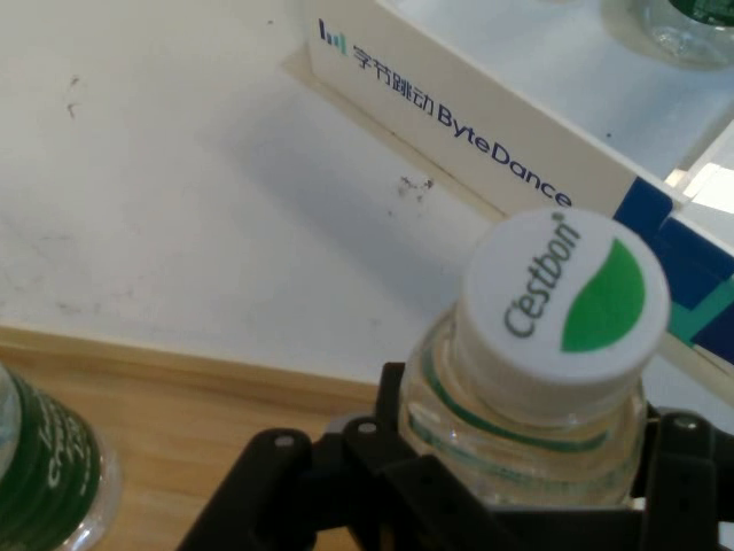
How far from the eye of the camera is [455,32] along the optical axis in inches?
15.47

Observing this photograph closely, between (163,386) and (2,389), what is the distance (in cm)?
11.1

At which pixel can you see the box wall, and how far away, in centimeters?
(459, 111), 31.2 centimeters

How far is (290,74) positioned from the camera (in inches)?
15.32

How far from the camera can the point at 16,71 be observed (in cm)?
39.8

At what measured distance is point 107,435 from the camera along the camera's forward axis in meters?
0.30

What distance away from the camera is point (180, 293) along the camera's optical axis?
336 millimetres

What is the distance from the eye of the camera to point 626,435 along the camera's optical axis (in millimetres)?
138

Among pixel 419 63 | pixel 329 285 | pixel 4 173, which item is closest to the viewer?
pixel 419 63

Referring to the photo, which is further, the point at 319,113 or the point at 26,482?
the point at 319,113

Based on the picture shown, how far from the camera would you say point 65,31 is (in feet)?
1.34

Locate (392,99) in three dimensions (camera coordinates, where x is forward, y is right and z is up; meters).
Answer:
(0.344, 0.012, 0.087)

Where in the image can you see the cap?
(567, 300)

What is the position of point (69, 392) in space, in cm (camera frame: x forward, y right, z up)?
(31.4, -13.4, -5.3)

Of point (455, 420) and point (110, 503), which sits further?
point (110, 503)

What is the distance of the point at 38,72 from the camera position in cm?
39.6

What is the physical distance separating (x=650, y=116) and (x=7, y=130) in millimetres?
344

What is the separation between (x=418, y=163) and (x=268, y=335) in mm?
119

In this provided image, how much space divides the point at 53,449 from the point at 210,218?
15.4 centimetres
